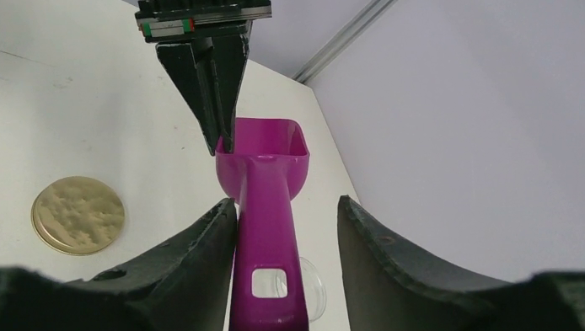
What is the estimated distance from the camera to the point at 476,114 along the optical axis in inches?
26.02

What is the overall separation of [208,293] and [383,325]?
4.7 cm

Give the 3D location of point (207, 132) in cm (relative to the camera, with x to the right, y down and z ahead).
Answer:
(-5.7, -2.2, 24.3)

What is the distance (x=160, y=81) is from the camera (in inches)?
22.27

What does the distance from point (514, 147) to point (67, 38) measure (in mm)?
704

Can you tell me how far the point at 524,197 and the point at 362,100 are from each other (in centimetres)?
39.2

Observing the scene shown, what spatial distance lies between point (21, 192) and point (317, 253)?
0.420 metres

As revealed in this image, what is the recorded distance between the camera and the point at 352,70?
2.894ft

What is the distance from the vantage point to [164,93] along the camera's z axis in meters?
0.558

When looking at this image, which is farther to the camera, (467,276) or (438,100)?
(438,100)

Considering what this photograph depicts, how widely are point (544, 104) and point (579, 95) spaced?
4.6 centimetres

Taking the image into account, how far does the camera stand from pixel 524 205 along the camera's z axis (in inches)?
23.22

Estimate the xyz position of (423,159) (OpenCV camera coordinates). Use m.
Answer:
(0.259, -0.012, 0.722)

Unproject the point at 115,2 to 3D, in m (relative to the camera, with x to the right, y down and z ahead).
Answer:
(-0.291, -0.268, 0.591)

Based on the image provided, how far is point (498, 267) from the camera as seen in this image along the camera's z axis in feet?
1.984

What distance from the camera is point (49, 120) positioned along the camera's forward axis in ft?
1.315

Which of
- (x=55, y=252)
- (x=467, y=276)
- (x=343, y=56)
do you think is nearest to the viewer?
(x=467, y=276)

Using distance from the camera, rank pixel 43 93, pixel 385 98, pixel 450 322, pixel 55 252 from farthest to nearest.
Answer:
pixel 385 98, pixel 43 93, pixel 55 252, pixel 450 322

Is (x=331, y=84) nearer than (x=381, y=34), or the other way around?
(x=381, y=34)

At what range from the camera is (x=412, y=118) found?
29.57 inches

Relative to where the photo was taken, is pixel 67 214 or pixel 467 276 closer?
pixel 467 276

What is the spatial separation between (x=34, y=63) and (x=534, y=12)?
0.753 m

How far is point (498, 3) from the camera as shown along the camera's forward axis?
2.149 ft
